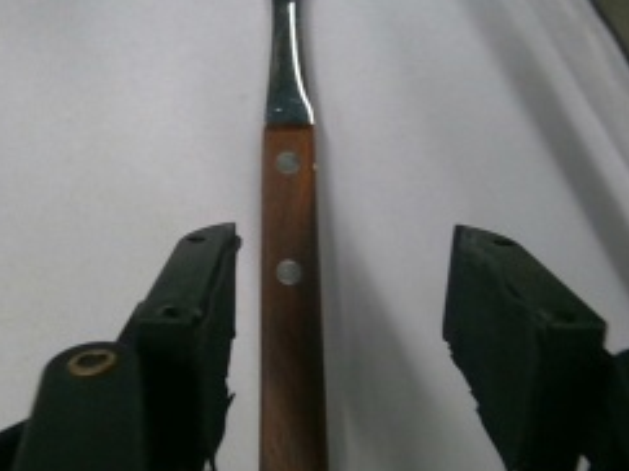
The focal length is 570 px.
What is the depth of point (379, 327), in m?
0.137
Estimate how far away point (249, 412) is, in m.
0.136
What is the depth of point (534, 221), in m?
0.139
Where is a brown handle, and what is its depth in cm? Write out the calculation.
Position in the image: (293, 376)
Endpoints: (262, 331), (319, 331)
Size in pixels = 319 - 262 = 57 px
Physical size ≈ 1.3 cm
Distance from the camera = focal length × physical size / size in pixels = 570 × 1.3 / 57 = 13.0 cm
